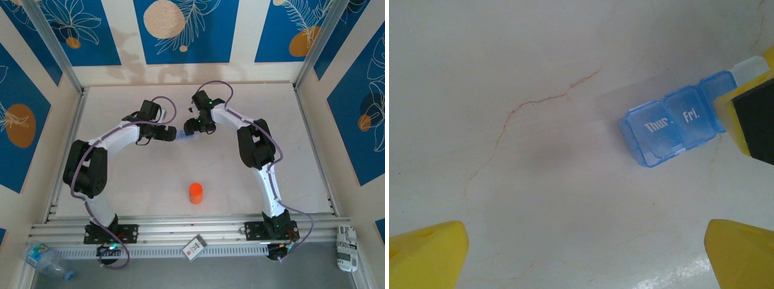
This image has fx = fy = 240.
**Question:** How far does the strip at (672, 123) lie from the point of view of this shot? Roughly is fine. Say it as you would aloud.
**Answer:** Sixteen centimetres

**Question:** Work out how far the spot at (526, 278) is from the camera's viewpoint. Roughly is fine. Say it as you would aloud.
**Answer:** Sixteen centimetres

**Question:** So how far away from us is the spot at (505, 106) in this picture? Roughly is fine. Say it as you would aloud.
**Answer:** Sixteen centimetres

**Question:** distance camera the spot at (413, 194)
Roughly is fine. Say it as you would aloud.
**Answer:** Fifteen centimetres

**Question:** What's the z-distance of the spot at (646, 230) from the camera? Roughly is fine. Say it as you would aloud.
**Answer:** Seventeen centimetres

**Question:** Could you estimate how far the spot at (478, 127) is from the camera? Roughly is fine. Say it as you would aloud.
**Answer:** Sixteen centimetres

